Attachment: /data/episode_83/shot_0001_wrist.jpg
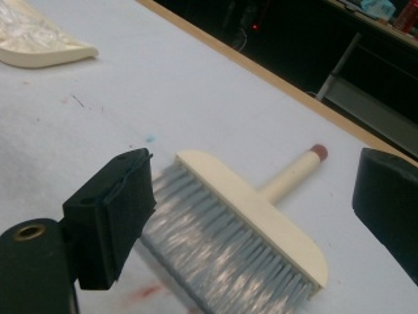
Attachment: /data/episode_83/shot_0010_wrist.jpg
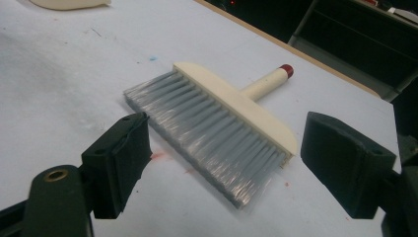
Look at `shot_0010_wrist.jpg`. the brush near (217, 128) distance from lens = 0.199 m
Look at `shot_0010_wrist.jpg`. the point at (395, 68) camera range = 1.301 m
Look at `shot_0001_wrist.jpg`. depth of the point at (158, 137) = 0.297 m
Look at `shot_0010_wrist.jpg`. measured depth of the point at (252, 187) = 0.169 m
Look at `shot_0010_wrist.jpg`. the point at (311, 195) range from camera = 0.193 m
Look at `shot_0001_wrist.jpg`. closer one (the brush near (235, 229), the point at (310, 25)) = The brush near (235, 229)
